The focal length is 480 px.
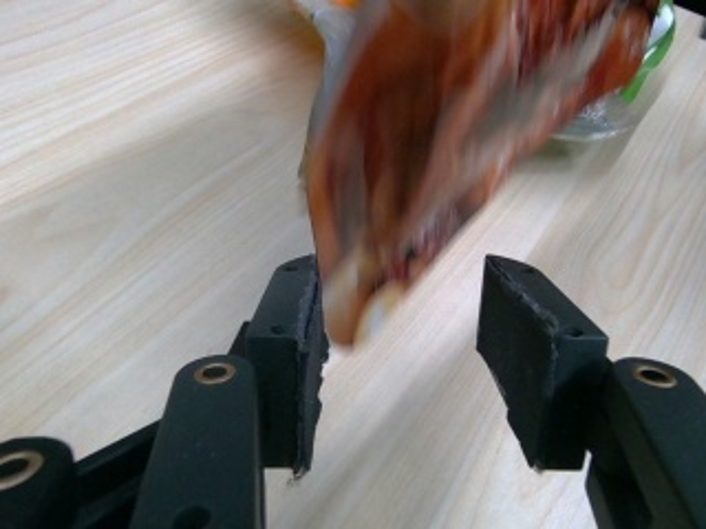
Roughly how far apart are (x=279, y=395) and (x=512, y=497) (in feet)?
0.329

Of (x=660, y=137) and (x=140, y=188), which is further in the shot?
(x=660, y=137)

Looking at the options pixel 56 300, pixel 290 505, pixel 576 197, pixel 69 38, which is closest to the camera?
pixel 290 505

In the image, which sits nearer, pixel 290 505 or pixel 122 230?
pixel 290 505

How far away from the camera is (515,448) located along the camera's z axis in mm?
148

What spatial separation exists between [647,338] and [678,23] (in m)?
0.287

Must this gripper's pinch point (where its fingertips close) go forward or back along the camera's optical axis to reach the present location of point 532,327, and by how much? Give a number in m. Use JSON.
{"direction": "back", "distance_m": 0.035}

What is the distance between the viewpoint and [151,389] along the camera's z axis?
147 mm

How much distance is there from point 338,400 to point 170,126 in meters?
0.146

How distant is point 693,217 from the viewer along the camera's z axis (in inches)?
8.63

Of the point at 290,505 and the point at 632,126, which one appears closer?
the point at 290,505

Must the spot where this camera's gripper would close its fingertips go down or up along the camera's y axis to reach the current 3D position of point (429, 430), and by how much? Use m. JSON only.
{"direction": "down", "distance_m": 0.044}

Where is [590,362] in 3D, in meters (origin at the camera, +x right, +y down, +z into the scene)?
(0.036, 0.015, 0.072)

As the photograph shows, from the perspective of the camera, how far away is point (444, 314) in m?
0.174

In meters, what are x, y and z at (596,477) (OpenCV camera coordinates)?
(0.037, 0.033, 0.072)

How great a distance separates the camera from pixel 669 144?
0.251 meters

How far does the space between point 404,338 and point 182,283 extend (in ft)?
0.266

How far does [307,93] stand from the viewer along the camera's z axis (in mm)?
241

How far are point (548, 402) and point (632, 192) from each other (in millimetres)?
191

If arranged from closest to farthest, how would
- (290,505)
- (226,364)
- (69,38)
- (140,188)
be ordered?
(226,364)
(290,505)
(140,188)
(69,38)

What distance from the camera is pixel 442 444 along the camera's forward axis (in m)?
0.147

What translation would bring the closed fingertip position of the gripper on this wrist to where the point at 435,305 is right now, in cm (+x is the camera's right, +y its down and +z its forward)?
(1.9, 0.8, 6.2)

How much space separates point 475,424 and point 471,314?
41 mm

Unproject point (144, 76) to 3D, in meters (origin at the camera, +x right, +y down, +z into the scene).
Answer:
(-0.102, -0.093, 0.236)

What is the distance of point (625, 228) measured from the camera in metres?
0.210

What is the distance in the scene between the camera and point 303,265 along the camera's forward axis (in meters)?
0.098

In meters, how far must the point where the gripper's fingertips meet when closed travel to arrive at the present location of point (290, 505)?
0.069
